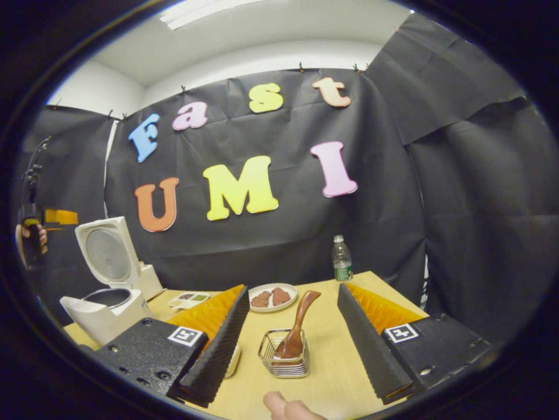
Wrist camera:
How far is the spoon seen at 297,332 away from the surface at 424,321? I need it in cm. 25.4 centimetres
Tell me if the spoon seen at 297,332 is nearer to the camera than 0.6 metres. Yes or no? Yes
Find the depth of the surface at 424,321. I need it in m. 0.057 metres
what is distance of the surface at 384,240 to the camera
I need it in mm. 769 millimetres
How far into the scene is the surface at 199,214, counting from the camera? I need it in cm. 87.1 centimetres
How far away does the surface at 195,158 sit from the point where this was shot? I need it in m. 0.908 metres
